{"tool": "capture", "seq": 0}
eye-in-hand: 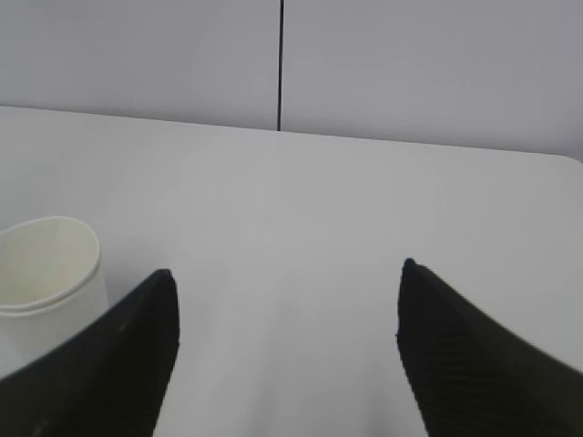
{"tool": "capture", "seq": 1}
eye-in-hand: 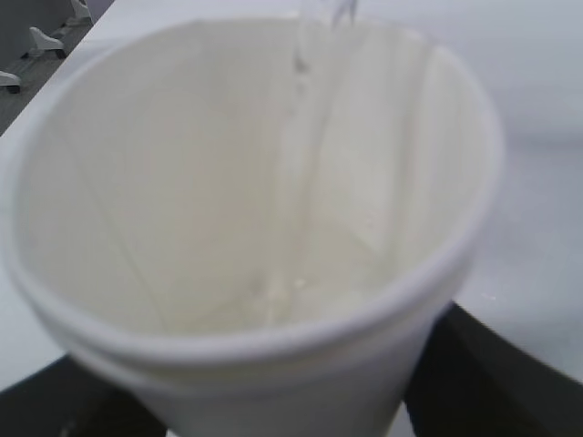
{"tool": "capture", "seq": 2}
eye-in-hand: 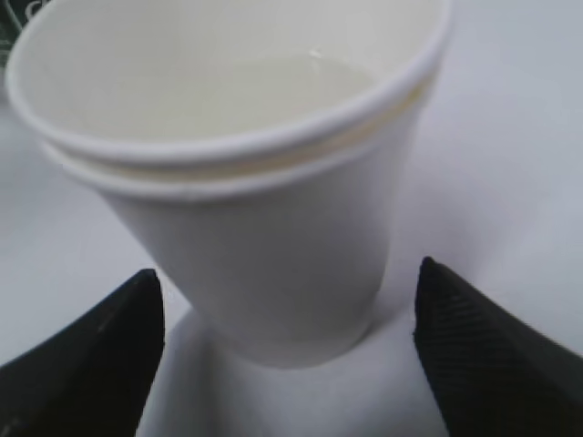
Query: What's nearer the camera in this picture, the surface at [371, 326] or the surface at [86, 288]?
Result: surface at [371, 326]
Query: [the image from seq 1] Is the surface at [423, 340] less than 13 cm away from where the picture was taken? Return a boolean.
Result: true
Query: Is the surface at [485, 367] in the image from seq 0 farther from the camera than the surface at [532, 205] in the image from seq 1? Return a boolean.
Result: false
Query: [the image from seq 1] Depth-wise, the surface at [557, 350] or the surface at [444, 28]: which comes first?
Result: surface at [557, 350]
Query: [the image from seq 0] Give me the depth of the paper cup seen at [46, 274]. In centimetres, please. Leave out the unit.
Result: 29.4
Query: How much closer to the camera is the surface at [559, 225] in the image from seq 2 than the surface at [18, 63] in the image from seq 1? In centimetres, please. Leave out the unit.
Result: 216.9
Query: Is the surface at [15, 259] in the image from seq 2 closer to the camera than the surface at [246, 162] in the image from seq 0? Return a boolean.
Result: true
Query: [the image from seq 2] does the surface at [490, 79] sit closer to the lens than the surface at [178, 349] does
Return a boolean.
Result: false
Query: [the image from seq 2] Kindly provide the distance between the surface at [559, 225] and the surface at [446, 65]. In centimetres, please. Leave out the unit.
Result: 10.3
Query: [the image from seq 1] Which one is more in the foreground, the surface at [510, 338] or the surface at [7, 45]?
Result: surface at [510, 338]
